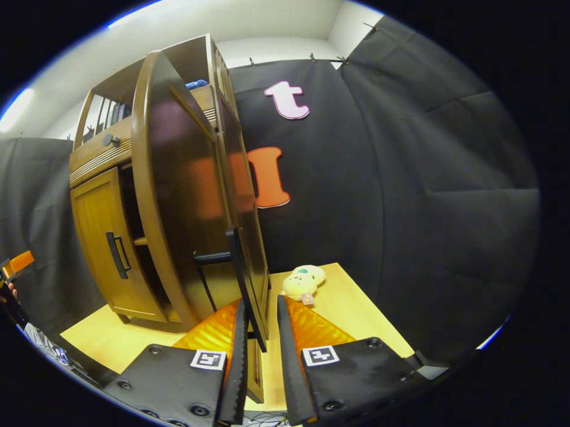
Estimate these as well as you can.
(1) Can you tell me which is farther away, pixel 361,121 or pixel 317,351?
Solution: pixel 361,121
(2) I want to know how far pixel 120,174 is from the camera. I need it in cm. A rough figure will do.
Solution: approximately 34 cm
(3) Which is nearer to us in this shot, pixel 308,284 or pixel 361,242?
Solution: pixel 308,284
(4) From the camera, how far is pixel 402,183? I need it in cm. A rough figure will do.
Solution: approximately 71 cm
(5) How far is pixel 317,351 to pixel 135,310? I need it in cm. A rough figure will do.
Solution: approximately 65 cm
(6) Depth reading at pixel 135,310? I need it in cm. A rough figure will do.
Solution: approximately 39 cm
